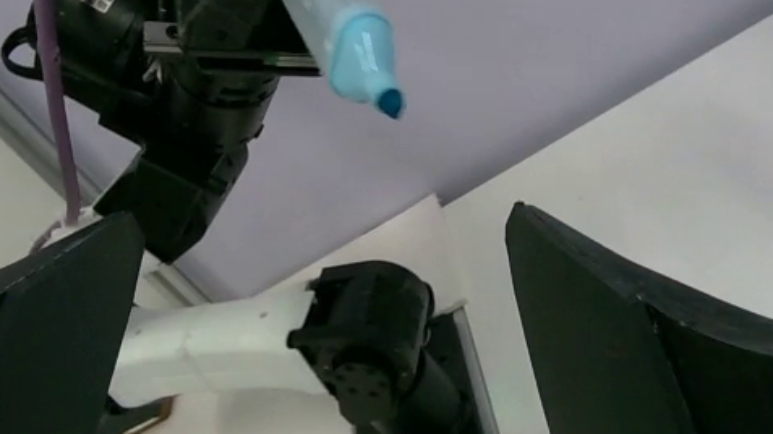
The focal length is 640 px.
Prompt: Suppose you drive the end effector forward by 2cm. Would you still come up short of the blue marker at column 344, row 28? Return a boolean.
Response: true

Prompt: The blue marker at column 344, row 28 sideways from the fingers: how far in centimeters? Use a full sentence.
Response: The left/right displacement of the blue marker at column 344, row 28 relative to the tool tip is 0.5cm right.

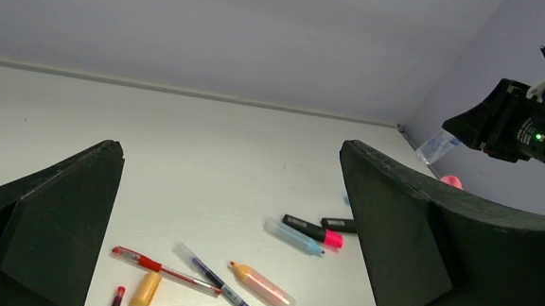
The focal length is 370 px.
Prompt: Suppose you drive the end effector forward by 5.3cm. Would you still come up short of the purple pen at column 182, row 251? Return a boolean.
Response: true

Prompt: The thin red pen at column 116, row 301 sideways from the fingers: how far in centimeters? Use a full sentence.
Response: The left/right displacement of the thin red pen at column 116, row 301 relative to the tool tip is 14.0cm left.

